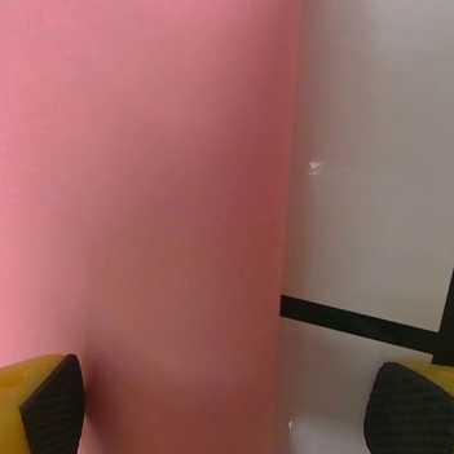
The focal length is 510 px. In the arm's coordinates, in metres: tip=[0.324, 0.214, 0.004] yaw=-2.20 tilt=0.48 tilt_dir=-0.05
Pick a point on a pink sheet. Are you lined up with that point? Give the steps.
Pink sheet: pixel (101, 36)
Where the gripper would land: (237, 379)
Gap right in the image ≈ -0.020 m
Gap up in the image ≈ 0.061 m
Image right, in the arm's axes = (cos(yaw), sin(yaw)) = (cos(-2.20), sin(-2.20)) = (-0.589, -0.808)
Image up, in the arm's axes = (-sin(yaw), cos(yaw)) = (0.808, -0.589)
Move = gap right · image right + gap up · image up = -0.020 · (-0.589, -0.808) + 0.061 · (0.808, -0.589) = (0.061, -0.020) m
Target = tip + move = (0.324, 0.214) + (0.061, -0.020) = (0.385, 0.194) m
Distance to move = √(0.061² + (-0.020)²) = 0.064 m
Lined up (within 0.02 m)? 0.064 ≥ 0.02, so no
